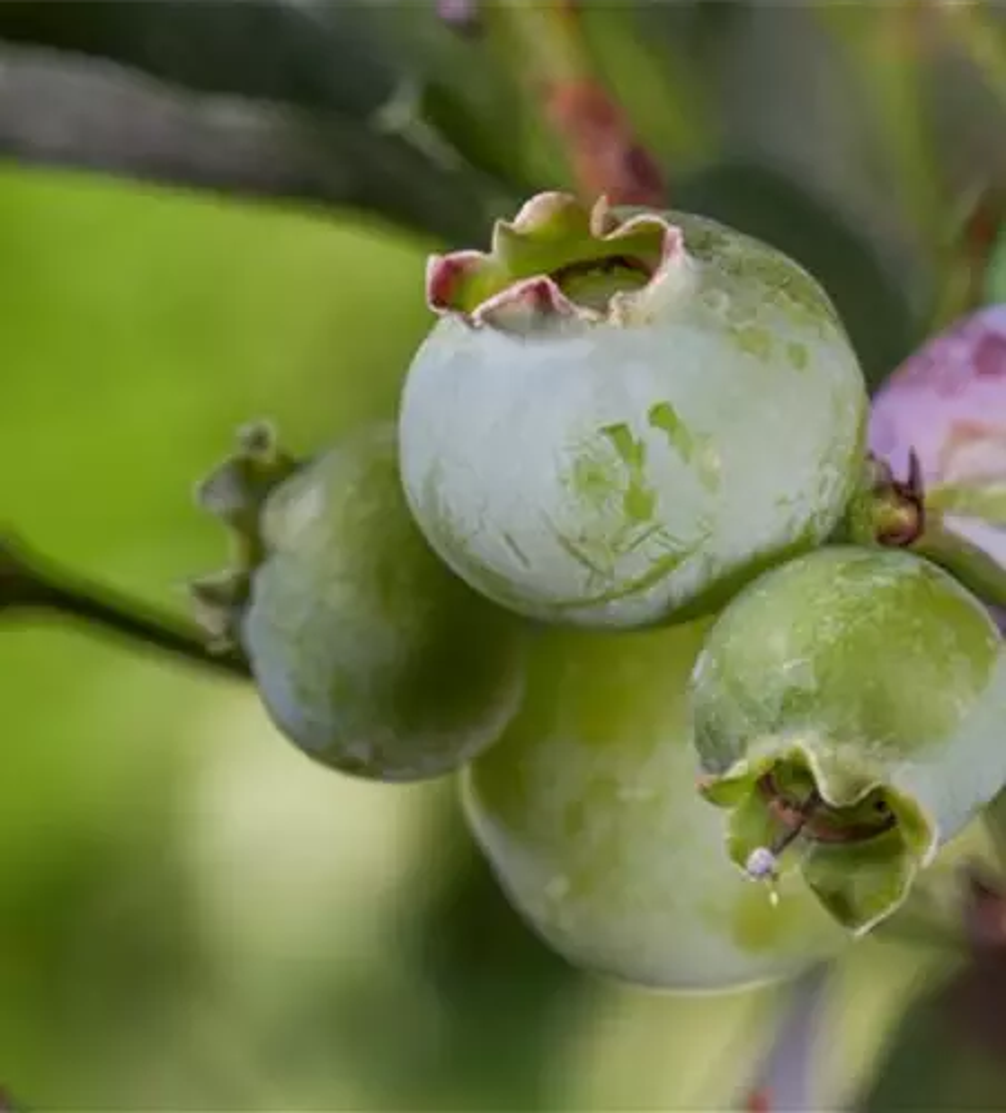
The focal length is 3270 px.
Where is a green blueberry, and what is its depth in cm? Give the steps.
Pixel: (628, 412)
Edges: (401, 430), (864, 395)
Size in the image = √((864 − 401)² + (430 − 395)²) = 464 px
Actual size ≈ 1.2 cm
Depth = focal length × actual size ÷ size in the image = 3270 × 1.2 ÷ 464 = 8.5 cm
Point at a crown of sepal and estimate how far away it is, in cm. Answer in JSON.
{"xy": [555, 266], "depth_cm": 8.8}
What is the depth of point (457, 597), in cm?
10.6
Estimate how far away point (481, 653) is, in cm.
10.6
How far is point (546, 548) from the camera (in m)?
0.088
